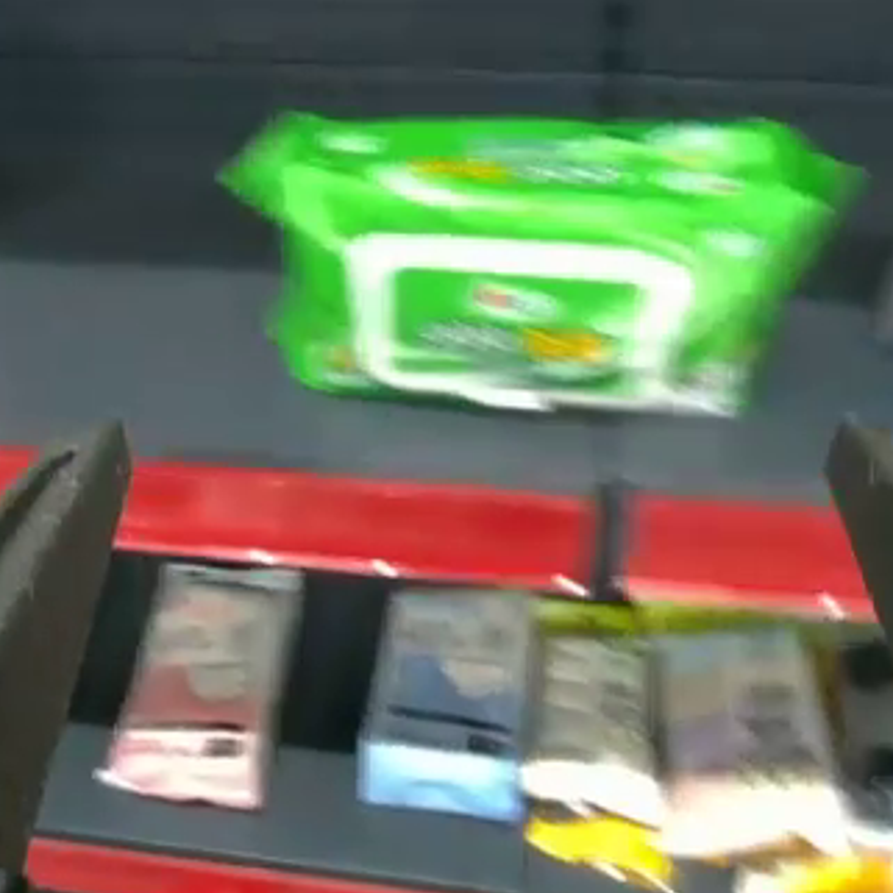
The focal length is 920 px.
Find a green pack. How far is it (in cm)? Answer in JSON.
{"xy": [532, 257], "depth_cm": 31.3}
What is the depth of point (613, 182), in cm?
31.5
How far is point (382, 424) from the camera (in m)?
0.375
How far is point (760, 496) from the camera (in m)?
0.335
